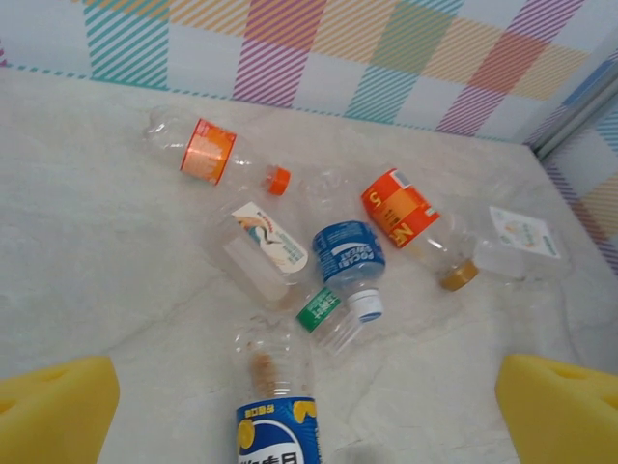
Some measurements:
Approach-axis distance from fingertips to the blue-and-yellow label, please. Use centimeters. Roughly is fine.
~9 centimeters
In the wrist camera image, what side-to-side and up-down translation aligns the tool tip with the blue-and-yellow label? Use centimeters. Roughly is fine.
2 centimeters to the left; 15 centimeters down
